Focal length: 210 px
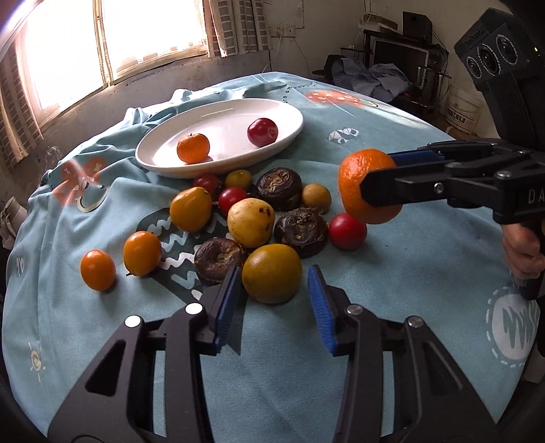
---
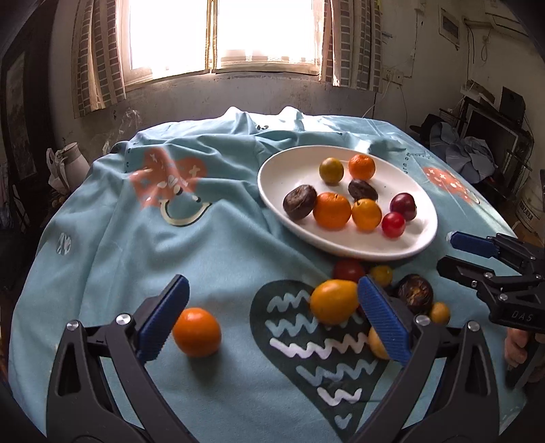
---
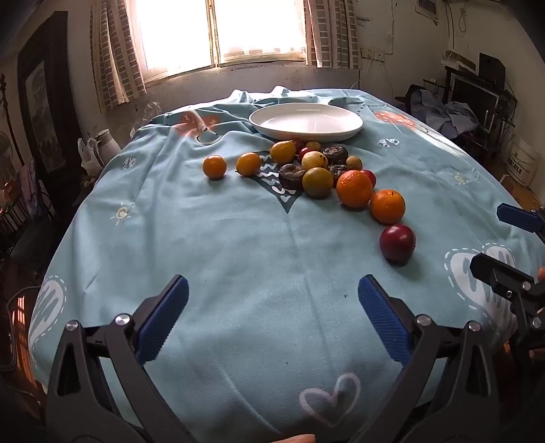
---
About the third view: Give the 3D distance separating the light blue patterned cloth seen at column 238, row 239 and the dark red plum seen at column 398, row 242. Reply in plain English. The actual distance between the light blue patterned cloth seen at column 238, row 239 and the dark red plum seen at column 398, row 242 is close to 163 mm.
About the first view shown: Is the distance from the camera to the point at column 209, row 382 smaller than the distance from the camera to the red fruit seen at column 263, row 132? yes
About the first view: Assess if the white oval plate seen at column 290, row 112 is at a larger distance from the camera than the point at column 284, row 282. yes
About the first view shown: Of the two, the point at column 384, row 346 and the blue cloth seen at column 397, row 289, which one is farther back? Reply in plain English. Measured from the camera, the farther of the point at column 384, row 346 and the blue cloth seen at column 397, row 289 is the blue cloth seen at column 397, row 289.
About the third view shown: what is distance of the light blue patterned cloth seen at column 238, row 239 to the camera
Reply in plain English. Along the camera's viewing axis, the light blue patterned cloth seen at column 238, row 239 is 225 mm out.
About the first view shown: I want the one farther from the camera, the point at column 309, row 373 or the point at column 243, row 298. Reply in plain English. Between the point at column 309, row 373 and the point at column 243, row 298, the one lying at greater depth is the point at column 243, row 298.
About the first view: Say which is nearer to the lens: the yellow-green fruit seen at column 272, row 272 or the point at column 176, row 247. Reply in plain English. When the yellow-green fruit seen at column 272, row 272 and the point at column 176, row 247 are compared by distance to the camera, the closer is the yellow-green fruit seen at column 272, row 272.
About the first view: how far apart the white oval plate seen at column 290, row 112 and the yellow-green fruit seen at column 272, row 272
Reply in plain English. Between the white oval plate seen at column 290, row 112 and the yellow-green fruit seen at column 272, row 272, the distance is 275 mm.
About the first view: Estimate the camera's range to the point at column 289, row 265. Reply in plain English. The camera sees the point at column 289, row 265 at a depth of 128 mm.
